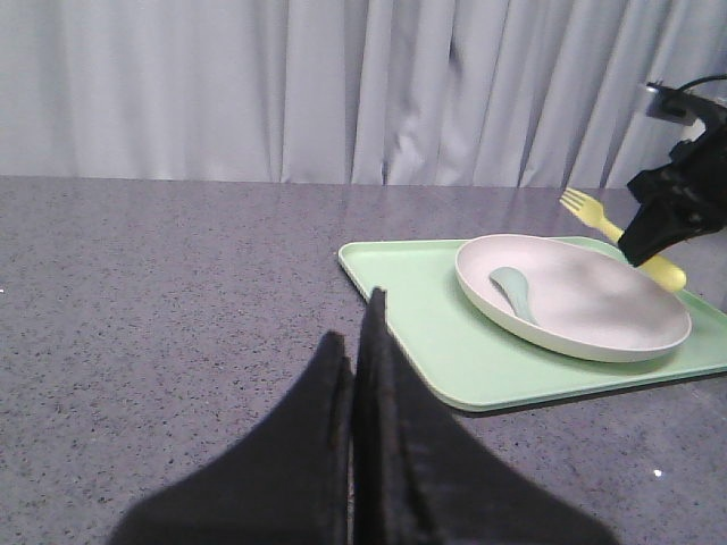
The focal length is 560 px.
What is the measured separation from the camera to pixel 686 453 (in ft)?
1.318

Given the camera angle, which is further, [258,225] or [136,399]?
[258,225]

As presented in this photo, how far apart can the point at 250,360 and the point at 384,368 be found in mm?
345

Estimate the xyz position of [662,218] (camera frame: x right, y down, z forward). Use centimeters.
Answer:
(25.4, -2.4, 47.8)

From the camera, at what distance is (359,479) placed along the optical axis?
99 mm

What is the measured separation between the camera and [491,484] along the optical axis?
0.067 meters

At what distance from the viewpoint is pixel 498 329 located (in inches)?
20.11

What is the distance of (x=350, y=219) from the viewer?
71.5 centimetres

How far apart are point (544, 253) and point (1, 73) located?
0.655 meters

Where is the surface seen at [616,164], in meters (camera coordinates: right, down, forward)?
(0.462, -0.153, 1.029)

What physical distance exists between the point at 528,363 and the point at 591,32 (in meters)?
0.628

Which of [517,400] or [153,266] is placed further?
[153,266]

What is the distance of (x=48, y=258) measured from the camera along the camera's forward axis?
0.519 meters

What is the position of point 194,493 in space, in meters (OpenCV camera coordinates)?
(-0.018, 0.027, 0.061)

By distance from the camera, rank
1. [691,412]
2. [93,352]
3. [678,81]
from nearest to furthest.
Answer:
[93,352] < [691,412] < [678,81]

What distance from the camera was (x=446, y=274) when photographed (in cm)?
60.4

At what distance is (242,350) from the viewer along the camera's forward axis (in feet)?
1.428

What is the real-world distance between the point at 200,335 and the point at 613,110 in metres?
0.817

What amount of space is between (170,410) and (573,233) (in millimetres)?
609

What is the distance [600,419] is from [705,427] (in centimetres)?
8.7

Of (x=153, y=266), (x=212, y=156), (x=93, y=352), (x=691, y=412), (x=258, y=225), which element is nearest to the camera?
(x=93, y=352)

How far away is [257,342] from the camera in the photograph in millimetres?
447

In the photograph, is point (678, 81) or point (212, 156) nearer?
point (212, 156)
